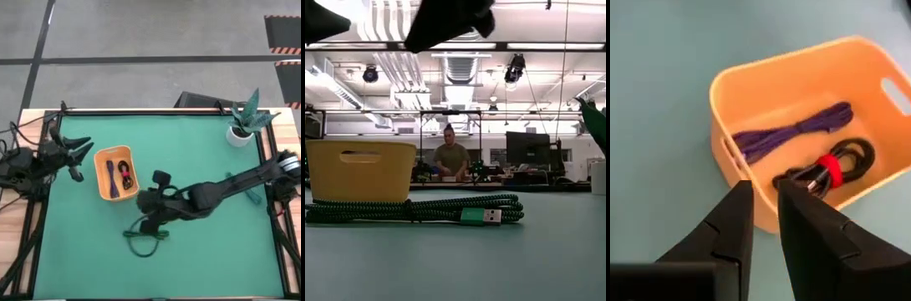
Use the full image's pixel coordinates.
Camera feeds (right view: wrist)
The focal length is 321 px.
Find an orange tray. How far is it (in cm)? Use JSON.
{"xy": [892, 135], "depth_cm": 33.9}
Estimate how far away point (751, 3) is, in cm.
39.7
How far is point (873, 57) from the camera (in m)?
0.335
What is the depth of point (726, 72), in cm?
24.4
